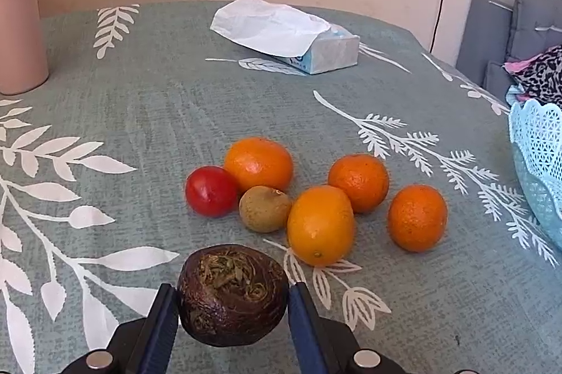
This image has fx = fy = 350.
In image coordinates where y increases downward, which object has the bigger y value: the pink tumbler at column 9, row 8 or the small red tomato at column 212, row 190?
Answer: the small red tomato
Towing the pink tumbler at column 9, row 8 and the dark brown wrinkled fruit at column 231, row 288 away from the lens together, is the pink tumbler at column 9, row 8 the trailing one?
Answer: no
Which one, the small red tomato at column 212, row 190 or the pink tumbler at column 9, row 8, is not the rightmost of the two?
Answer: the pink tumbler
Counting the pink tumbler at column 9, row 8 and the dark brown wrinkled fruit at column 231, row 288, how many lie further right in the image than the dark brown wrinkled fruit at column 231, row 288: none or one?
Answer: none
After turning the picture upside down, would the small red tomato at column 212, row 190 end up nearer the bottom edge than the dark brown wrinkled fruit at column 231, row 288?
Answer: yes
